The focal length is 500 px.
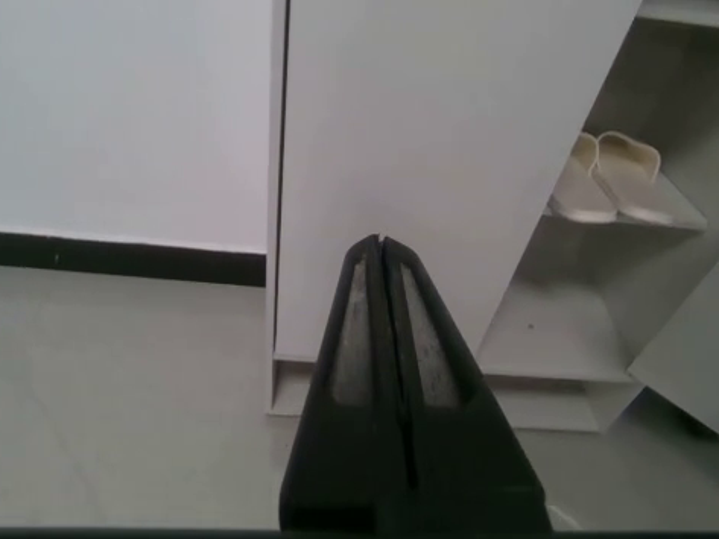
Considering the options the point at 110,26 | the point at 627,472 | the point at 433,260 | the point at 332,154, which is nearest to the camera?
the point at 332,154

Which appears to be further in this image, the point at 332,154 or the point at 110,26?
the point at 110,26

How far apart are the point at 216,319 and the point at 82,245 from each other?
24.4 cm

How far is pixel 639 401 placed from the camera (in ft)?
2.590

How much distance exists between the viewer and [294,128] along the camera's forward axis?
15.08 inches

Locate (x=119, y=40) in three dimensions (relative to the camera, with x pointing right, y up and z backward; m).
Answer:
(-0.290, 0.277, -0.591)

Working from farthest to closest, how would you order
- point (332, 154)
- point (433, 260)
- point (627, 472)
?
1. point (627, 472)
2. point (433, 260)
3. point (332, 154)

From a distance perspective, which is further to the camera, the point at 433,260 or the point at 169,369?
the point at 169,369

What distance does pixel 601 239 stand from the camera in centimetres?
76.3

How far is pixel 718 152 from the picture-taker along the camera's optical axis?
0.561 m

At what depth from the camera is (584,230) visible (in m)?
0.783

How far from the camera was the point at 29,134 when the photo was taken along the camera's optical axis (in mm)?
662

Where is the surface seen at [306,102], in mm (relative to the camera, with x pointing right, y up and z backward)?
(-40, 124, -370)

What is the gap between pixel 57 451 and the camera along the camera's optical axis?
59.7 centimetres

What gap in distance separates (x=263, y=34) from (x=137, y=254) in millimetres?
405

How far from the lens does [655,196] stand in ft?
1.834

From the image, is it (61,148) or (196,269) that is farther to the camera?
(196,269)

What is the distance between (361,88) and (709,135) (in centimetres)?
44.5

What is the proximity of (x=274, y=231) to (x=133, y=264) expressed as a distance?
46.4cm

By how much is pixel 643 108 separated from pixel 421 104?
451mm

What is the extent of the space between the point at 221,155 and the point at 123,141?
13.3cm

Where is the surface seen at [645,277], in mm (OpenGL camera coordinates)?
(369, -10, -656)

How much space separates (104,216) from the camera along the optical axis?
2.461ft
